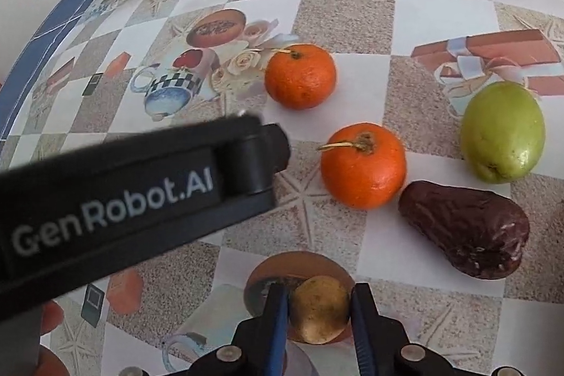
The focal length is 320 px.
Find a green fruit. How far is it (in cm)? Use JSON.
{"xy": [501, 132], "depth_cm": 10.4}
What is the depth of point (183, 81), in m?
0.193
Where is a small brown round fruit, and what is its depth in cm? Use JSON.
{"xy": [318, 314], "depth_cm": 11.1}
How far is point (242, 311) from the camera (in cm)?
13.7
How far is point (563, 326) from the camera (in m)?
0.103
